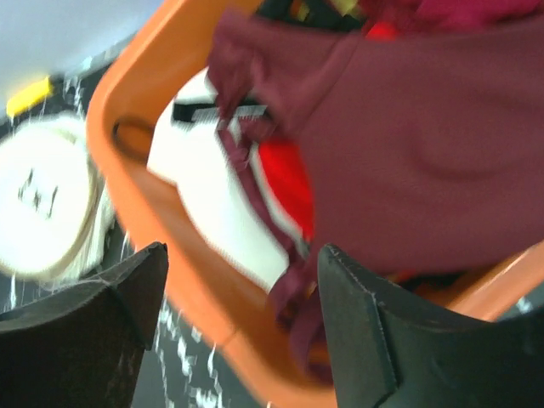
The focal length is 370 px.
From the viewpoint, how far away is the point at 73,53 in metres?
0.443

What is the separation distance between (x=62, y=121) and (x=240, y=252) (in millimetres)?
288

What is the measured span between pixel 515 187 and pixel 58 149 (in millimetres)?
408

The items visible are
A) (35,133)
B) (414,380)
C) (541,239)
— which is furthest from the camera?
(35,133)

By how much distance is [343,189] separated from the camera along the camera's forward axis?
0.186 m

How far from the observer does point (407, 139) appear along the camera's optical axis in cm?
18.7

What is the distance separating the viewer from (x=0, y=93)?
1.536 feet

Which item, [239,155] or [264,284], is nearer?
[264,284]

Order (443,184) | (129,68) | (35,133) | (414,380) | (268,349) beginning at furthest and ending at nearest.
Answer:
(35,133) → (129,68) → (268,349) → (443,184) → (414,380)

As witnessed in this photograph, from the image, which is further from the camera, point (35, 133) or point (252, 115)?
point (35, 133)

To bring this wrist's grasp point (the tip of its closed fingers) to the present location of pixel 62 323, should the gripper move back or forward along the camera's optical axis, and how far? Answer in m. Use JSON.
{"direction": "back", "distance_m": 0.080}

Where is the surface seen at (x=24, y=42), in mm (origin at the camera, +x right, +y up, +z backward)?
(-286, 185, -412)

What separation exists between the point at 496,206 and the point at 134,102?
0.814ft

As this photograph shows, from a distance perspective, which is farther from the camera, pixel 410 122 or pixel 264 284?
pixel 264 284

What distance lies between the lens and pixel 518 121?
0.167 meters

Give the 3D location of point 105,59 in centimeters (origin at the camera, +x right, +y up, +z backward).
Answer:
(-20.0, 17.4, -43.6)

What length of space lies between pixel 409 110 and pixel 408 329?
0.151m

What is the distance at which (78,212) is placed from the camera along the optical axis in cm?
36.5

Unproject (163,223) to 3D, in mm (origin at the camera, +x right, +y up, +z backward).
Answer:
(-70, -12, -234)

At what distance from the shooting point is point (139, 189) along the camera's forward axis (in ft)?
0.802

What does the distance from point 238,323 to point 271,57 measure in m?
0.161

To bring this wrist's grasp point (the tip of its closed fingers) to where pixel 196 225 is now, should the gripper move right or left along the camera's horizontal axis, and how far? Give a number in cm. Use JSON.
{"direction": "left", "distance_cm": 4.0}

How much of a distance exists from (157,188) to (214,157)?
0.046m

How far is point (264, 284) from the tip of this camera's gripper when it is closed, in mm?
106

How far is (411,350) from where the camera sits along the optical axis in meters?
0.061

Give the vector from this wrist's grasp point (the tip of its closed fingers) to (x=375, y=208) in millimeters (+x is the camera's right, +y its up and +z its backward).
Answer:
(62, 17, -30)

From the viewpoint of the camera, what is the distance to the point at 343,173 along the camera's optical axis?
0.190 m
